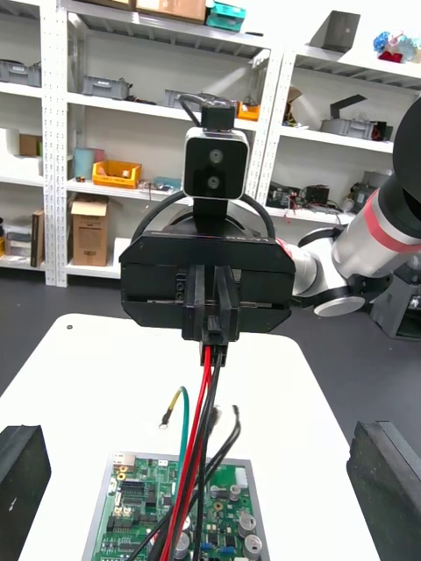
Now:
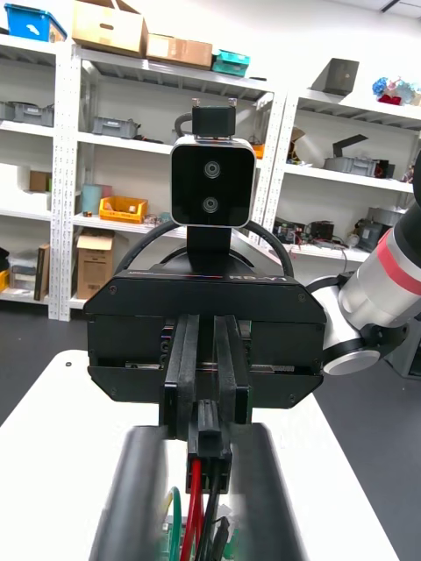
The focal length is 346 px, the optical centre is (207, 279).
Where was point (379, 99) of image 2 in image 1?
[379, 56]
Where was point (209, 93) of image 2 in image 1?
[203, 49]
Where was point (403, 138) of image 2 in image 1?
[403, 98]
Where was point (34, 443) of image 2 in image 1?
[44, 397]
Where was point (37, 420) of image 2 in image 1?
[44, 377]
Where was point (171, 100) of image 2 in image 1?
[163, 57]
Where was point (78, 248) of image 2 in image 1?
[72, 214]
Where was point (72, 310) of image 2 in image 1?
[69, 276]
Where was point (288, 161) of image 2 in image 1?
[284, 123]
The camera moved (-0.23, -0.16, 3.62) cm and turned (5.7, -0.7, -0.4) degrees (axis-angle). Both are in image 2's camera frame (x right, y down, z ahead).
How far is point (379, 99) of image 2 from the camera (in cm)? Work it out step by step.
Same point in image 1: (379, 56)
Lens distortion: small
Without the rotation = (379, 56) rotated by (-5.7, 0.7, 0.4) degrees = (376, 102)
Shift in x = 376 - 379 = -3 px, too small to triangulate
Depth ~ 267.8 cm
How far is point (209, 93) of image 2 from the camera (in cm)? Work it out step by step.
Same point in image 1: (203, 49)
Lens distortion: small
Without the rotation = (203, 49) rotated by (-5.7, 0.7, 0.4) degrees = (209, 96)
Shift in y = 96 - 93 = 3 px, too small to triangulate
Depth ~ 286.4 cm
